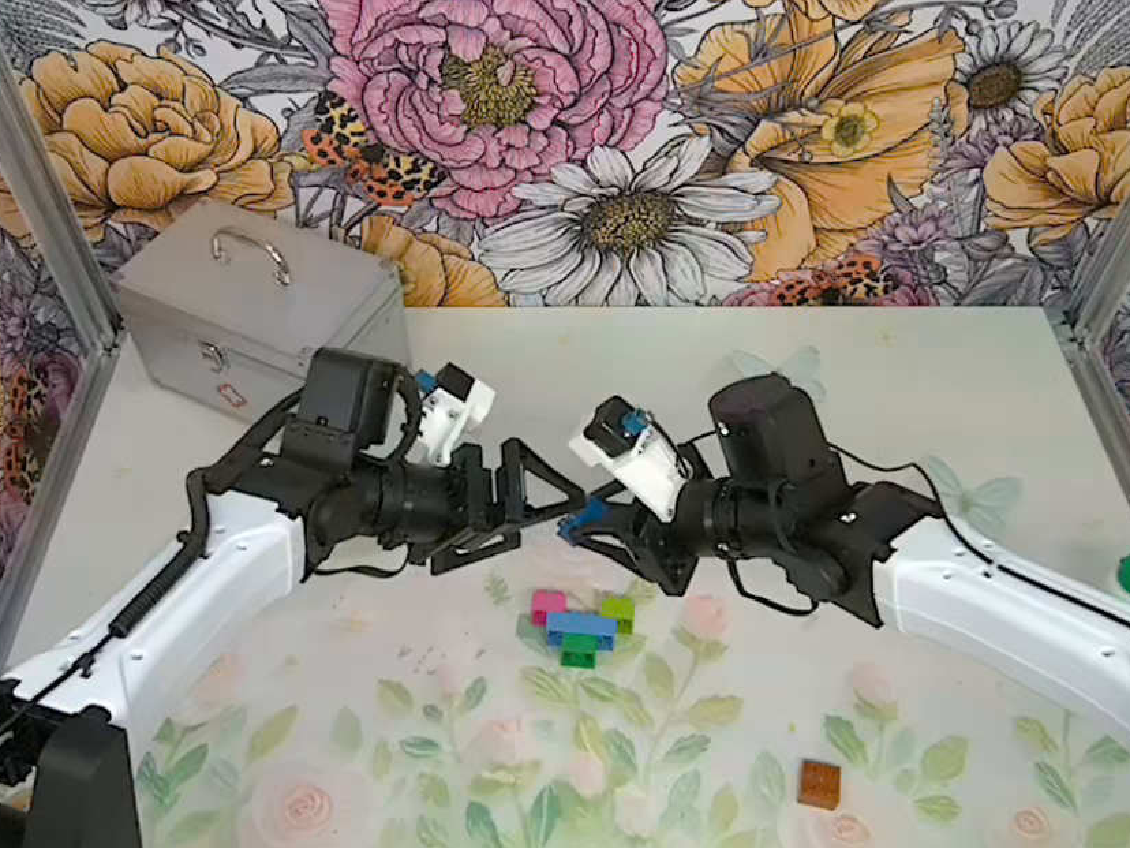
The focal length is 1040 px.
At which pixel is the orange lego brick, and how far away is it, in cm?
(818, 783), 86.9 cm
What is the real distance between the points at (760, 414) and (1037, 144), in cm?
64.1
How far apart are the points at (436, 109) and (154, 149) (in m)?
0.306
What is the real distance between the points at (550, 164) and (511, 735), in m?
0.587
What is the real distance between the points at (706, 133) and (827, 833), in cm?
68.3
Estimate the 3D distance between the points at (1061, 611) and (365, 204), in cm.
84.9
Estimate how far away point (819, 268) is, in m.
1.232
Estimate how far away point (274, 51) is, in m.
1.006
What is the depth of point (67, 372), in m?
1.210
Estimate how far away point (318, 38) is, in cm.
100.2
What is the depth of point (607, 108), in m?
1.059
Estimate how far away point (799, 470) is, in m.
0.667
